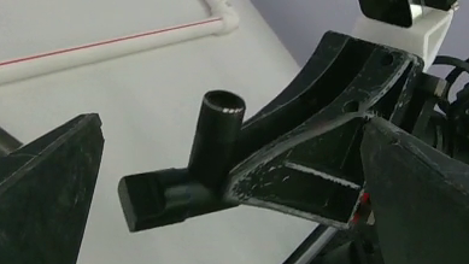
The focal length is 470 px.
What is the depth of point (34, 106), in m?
0.485
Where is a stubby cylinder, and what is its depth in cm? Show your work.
Location: (221, 118)
Edge pixels: (206, 186), (226, 92)
Size in the image = √((226 − 206)² + (186 − 92)²) = 96 px
Real size ≈ 4.5 cm
Depth = focal length × real size ÷ size in the image = 470 × 4.5 ÷ 96 = 22.0 cm
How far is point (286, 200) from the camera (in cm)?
24.2
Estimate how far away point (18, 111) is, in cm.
47.2
